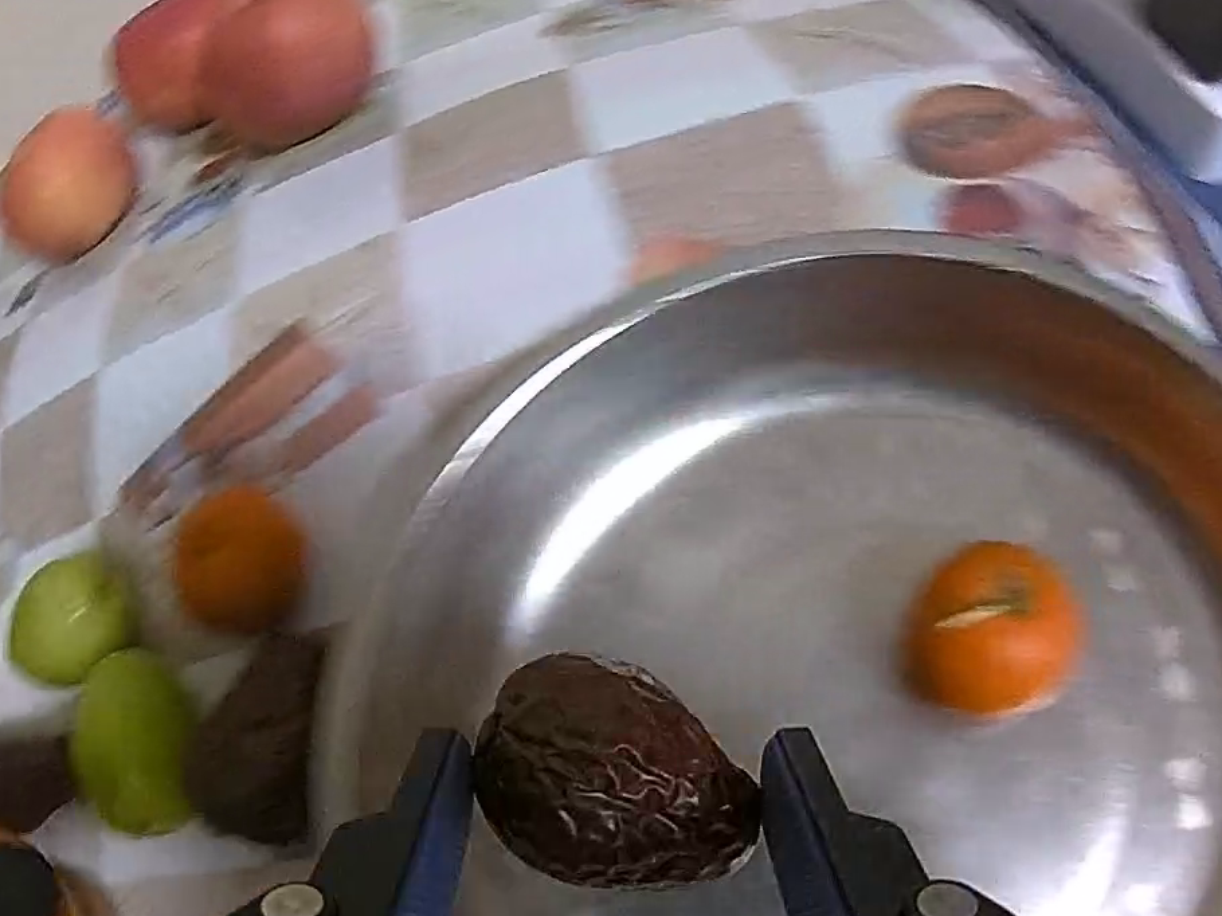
- the dark wrinkled avocado width (real): 1.5 inches
- farther from camera (the dark wrinkled avocado vs the tangerine): the tangerine
- depth to the metal bowl: 5.9 inches
